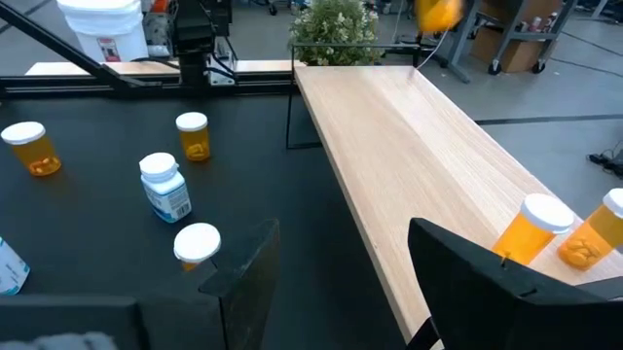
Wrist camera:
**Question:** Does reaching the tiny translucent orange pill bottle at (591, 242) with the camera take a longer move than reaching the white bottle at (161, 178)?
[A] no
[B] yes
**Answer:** [A]

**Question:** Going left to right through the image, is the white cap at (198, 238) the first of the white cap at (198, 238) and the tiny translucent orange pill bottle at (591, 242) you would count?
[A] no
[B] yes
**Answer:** [B]

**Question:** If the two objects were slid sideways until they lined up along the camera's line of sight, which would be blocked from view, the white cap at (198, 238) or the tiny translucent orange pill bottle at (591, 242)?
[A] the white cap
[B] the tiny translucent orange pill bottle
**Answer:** [A]

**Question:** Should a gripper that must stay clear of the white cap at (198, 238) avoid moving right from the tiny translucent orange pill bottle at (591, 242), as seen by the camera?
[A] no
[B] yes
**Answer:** [A]

